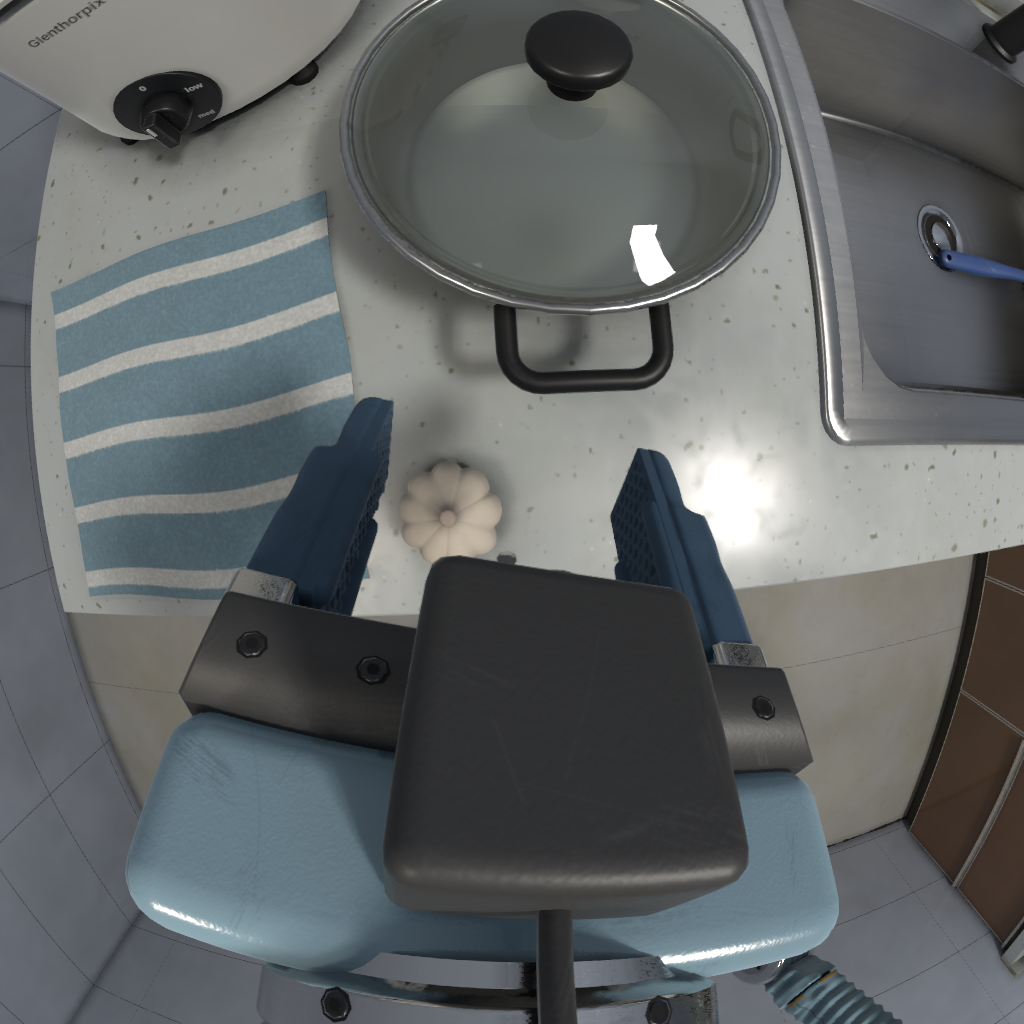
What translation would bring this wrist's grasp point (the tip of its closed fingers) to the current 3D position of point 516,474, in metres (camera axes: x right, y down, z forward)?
(0.003, -0.005, 0.133)

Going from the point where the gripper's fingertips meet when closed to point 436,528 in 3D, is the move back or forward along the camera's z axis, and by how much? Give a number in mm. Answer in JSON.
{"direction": "forward", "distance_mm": 99}

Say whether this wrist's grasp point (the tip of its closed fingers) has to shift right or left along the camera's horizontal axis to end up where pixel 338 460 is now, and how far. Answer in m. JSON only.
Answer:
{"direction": "left", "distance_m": 0.040}

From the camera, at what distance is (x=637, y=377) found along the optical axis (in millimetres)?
215

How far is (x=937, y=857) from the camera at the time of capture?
3.469 ft

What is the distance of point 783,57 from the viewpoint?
233 millimetres

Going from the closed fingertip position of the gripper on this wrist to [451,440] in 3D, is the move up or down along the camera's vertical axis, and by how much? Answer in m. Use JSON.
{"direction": "up", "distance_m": 0.024}

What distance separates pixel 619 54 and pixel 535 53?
3.1 cm

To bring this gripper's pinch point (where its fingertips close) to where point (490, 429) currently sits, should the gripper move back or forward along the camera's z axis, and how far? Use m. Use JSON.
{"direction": "forward", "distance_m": 0.128}

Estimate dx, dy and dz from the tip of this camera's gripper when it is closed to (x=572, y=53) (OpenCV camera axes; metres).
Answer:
(0.023, -0.151, -0.022)

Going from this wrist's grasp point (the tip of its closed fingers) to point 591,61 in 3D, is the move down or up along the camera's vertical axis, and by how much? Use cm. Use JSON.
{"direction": "up", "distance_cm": 14.8}

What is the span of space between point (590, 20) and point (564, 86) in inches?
1.33

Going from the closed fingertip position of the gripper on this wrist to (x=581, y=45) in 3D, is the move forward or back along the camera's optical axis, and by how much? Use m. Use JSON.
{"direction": "back", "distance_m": 0.023}

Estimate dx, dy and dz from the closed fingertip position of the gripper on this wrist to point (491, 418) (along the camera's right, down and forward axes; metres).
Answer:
(-0.011, -0.036, 0.127)

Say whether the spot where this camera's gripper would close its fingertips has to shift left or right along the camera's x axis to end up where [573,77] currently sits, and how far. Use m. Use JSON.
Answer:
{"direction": "right", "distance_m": 0.023}

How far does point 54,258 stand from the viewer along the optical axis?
0.257 m

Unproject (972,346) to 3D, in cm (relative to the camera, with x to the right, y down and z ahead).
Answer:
(58.5, -21.0, 45.1)

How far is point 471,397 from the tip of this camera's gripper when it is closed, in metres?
0.136

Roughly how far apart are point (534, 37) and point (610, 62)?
0.099 ft

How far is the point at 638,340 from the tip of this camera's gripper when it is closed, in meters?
0.161
